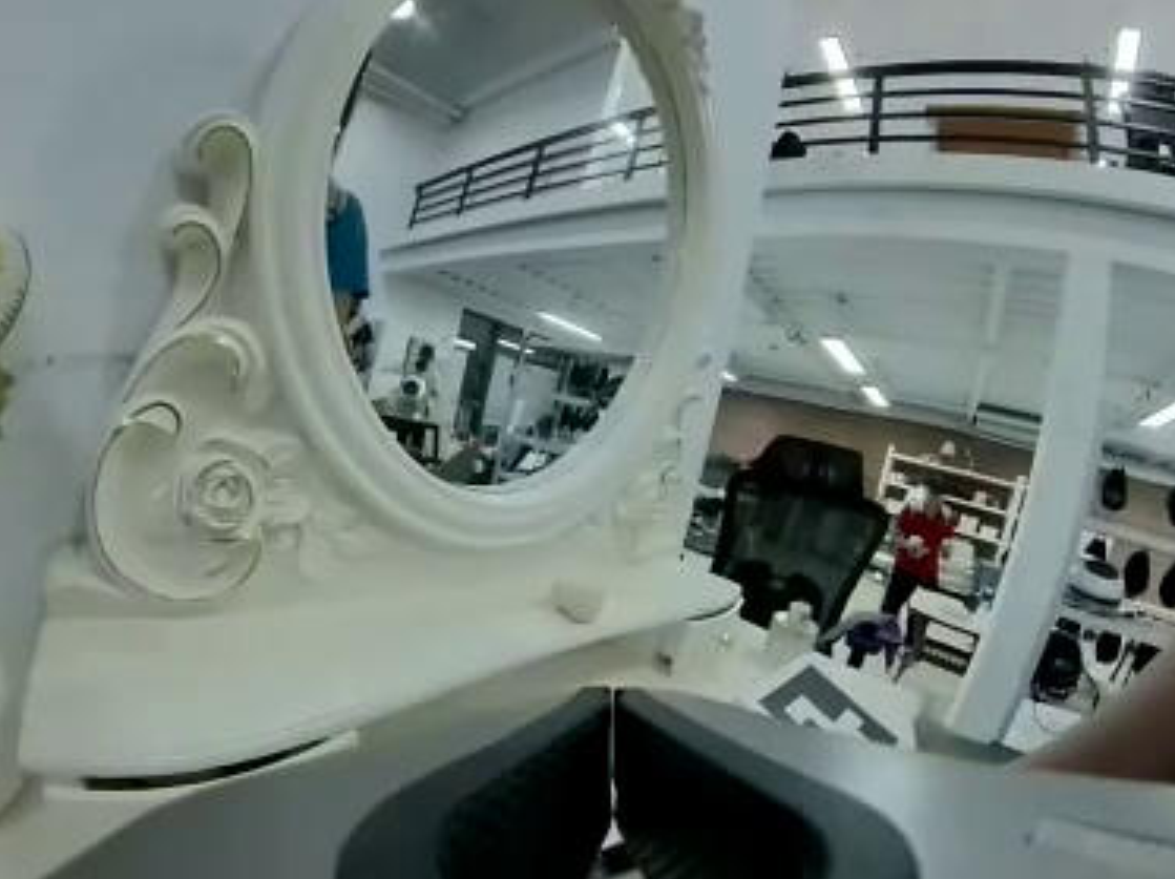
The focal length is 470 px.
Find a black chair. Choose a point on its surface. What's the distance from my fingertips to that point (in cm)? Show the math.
Where the fingertips would meet: at (639, 684), depth: about 11.0 cm
Black chair: at (808, 527), depth: about 137.0 cm
Forward = object depth - fingertip depth = 137.0 - 11.0 = 126.0 cm
Right of the fingertips: about 59.9 cm
Down from the fingertips: about 13.3 cm
Straight-line distance = sqrt(forward^2 + right^2 + down^2) = sqrt(126.0^2 + 59.9^2 + 13.3^2) = 140.1 cm
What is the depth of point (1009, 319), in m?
2.798
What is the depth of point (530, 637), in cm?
39.1
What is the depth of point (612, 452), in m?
0.580
